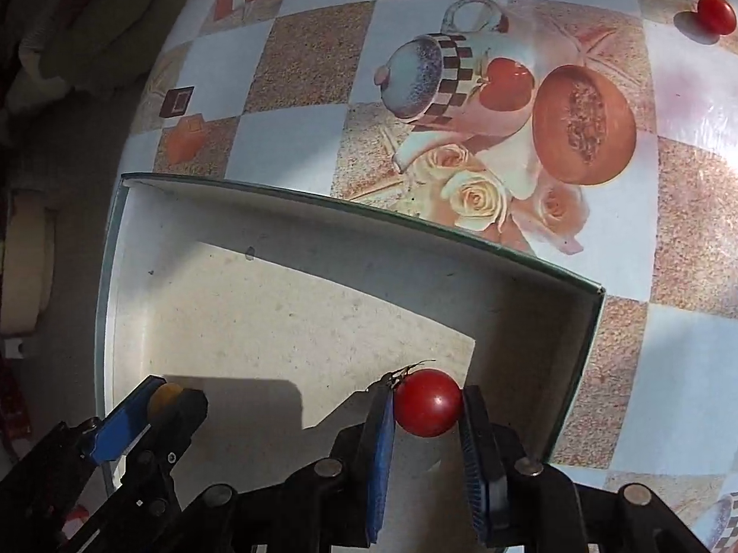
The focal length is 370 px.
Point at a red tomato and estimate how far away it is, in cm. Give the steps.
Pixel: (427, 400)
Endpoints: (427, 368), (427, 437)
Apparent span = 437 − 368 = 69 px
Physical span ≈ 2.2 cm
Distance from the camera = focal length × physical span ÷ apparent span = 370 × 2.2 ÷ 69 = 11.8 cm
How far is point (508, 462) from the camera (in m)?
0.079
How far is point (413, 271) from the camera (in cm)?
13.0
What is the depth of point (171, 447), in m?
0.118
